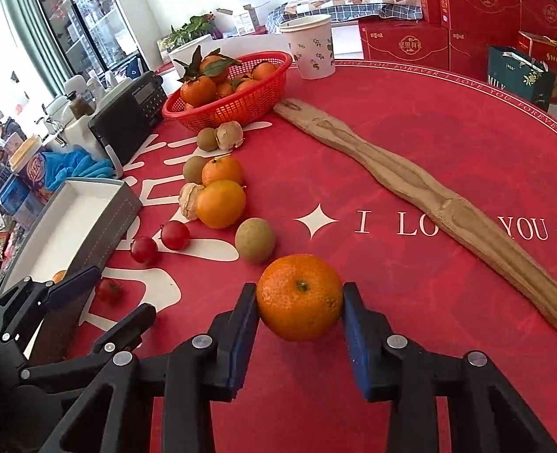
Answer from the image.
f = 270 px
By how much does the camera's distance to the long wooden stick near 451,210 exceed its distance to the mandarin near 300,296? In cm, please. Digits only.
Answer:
4.0
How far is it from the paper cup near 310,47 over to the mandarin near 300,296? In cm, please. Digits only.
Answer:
31.8
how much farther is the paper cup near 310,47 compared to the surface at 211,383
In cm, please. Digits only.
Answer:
22.5
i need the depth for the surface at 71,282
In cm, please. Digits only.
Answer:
16.1
